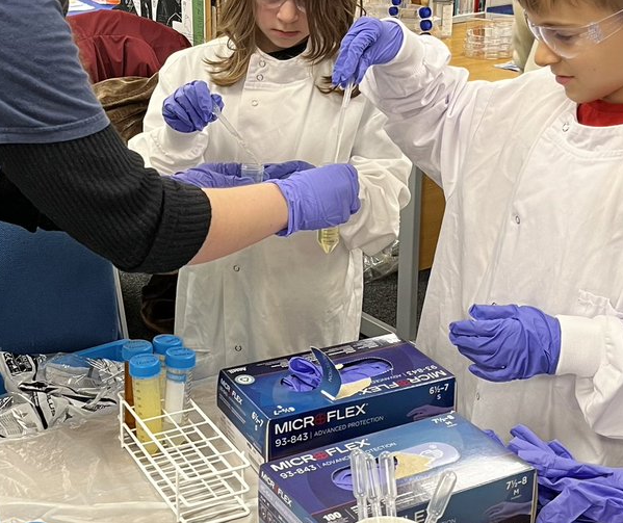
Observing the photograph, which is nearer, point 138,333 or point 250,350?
point 250,350

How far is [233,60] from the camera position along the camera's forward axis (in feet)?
6.43

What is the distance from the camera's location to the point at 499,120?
63.1 inches

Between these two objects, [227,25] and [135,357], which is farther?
[227,25]

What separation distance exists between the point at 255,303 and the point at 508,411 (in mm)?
652

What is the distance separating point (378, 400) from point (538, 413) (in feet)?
1.13

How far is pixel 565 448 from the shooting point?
52.1 inches

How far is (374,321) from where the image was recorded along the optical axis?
306cm

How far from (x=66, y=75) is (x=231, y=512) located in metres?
0.52

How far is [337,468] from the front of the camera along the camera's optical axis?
1.13 m

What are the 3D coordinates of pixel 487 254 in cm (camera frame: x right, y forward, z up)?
(26, 160, 1)

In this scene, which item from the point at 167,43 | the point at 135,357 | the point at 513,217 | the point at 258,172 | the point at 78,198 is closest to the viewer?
the point at 78,198

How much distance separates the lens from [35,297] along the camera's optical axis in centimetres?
193

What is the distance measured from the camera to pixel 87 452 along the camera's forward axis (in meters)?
1.30

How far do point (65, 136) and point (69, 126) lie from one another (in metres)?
0.01

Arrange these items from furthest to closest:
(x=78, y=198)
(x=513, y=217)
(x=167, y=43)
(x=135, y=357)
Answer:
(x=167, y=43) → (x=513, y=217) → (x=135, y=357) → (x=78, y=198)

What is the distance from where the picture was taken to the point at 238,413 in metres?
1.30

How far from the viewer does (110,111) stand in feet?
9.24

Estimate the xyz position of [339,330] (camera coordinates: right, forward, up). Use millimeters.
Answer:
(53, 2070, -132)

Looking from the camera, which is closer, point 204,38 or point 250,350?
point 250,350

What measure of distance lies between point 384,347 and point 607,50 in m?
0.49

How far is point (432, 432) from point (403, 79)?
2.24 feet

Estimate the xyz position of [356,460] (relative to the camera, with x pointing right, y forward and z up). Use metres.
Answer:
(0.04, 1.06, -0.19)
